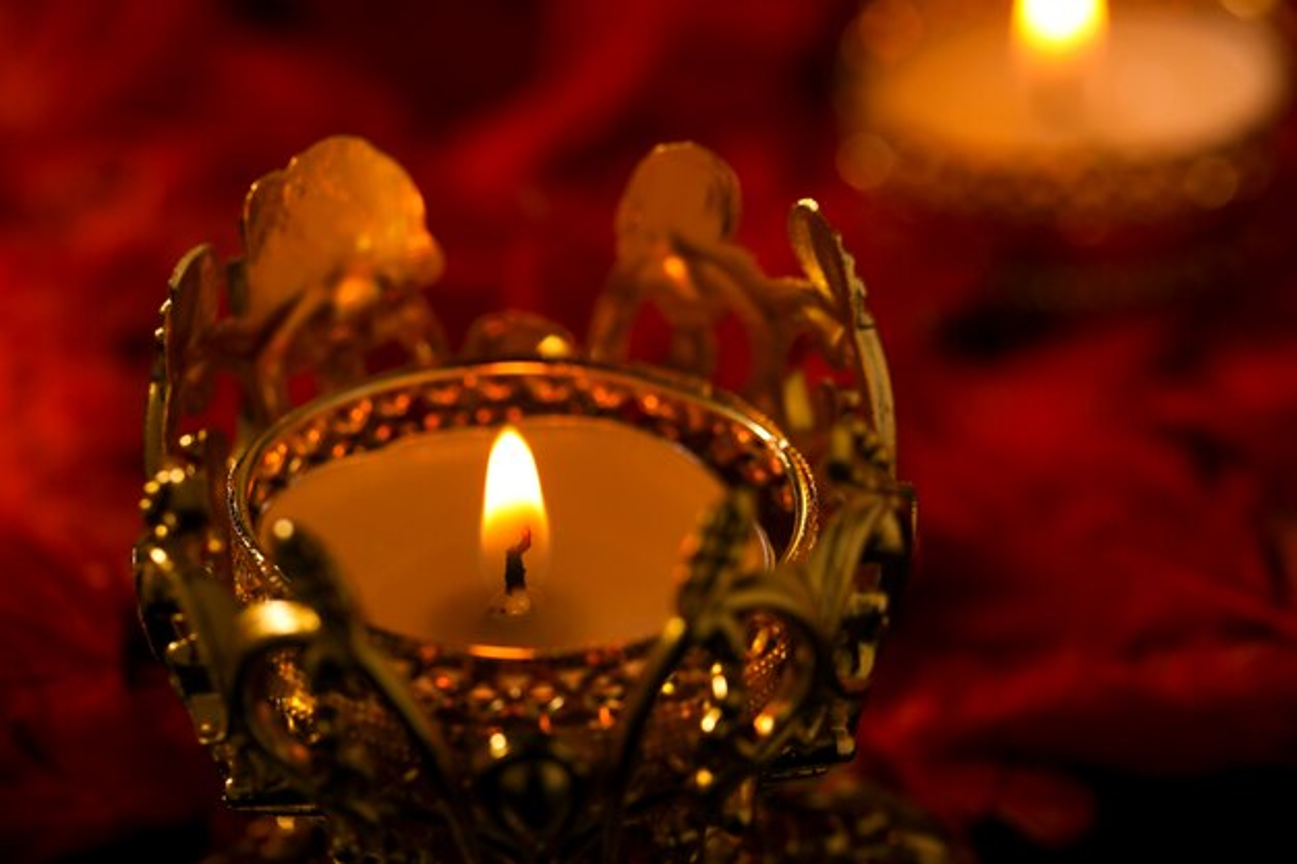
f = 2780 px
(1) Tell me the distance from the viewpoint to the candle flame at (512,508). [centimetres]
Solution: The candle flame at (512,508) is at a depth of 19.8 cm.
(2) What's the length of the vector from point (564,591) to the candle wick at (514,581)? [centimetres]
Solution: Going straight from point (564,591) to the candle wick at (514,581) covers 0.6 cm.
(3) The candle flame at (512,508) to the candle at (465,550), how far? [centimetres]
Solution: From the candle flame at (512,508) to the candle at (465,550) it is 1.0 cm.
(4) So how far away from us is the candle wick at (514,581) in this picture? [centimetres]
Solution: From the lens, the candle wick at (514,581) is about 19.6 cm away.
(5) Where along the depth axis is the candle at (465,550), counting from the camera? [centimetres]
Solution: The camera sees the candle at (465,550) at a depth of 20.6 cm.
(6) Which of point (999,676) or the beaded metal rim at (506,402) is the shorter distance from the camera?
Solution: Of point (999,676) and the beaded metal rim at (506,402), the shallower in depth is the beaded metal rim at (506,402).
